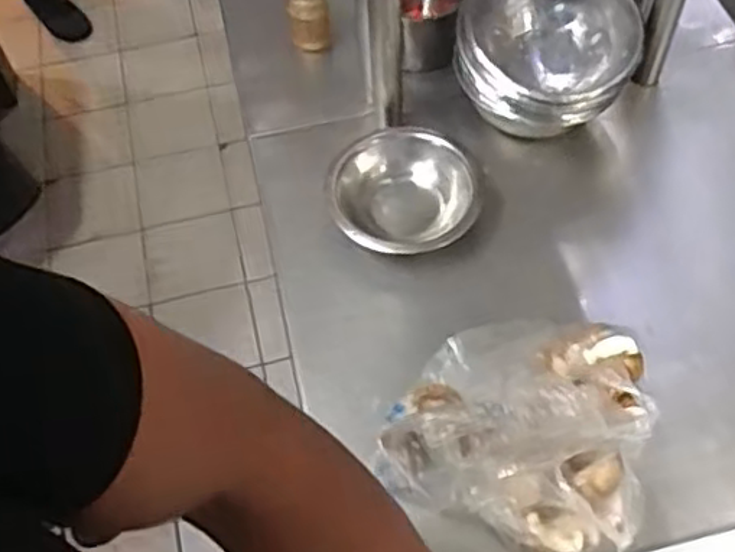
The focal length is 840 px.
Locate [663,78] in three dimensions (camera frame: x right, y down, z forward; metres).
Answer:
(0.329, -0.219, 0.905)

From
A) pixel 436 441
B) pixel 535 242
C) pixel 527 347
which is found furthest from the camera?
pixel 535 242

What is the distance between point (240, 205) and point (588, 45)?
3.665 feet

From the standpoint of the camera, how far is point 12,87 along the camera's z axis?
190.3 centimetres

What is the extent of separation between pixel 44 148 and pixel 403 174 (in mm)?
1269

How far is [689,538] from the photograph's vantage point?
25.81 inches

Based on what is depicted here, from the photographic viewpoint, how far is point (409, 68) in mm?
955

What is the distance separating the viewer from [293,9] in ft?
2.995

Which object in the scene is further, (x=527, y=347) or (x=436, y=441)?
(x=527, y=347)

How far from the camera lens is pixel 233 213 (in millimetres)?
1842

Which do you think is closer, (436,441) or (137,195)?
(436,441)

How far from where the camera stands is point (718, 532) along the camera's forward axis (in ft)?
2.150

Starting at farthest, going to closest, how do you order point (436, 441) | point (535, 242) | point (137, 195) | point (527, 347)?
1. point (137, 195)
2. point (535, 242)
3. point (527, 347)
4. point (436, 441)

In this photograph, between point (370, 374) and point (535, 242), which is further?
point (535, 242)

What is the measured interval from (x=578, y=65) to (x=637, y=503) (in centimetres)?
43.9

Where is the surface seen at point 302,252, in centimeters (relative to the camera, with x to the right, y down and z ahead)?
(-6.7, -2.6, 87.3)

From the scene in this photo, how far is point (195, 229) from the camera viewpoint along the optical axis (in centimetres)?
185.6

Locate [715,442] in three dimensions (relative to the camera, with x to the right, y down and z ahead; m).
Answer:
(0.297, 0.141, 0.711)

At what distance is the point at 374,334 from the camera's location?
789 millimetres

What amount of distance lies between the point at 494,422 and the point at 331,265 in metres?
0.305

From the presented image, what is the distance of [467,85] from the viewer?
0.832m

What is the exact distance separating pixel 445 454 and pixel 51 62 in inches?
70.02

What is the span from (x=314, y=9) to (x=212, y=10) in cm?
143.6
